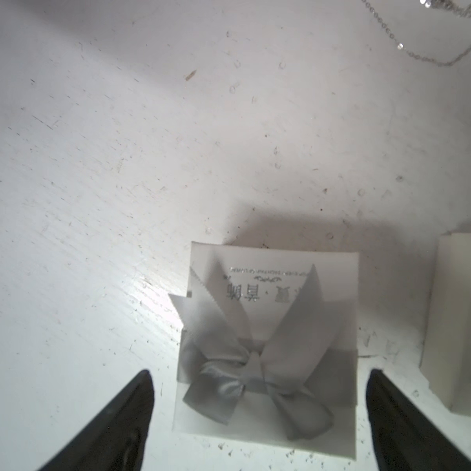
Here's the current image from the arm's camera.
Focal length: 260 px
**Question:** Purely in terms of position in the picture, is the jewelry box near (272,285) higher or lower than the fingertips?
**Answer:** Higher

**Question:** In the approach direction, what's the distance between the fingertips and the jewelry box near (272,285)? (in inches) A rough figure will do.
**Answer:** Approx. 1 inch

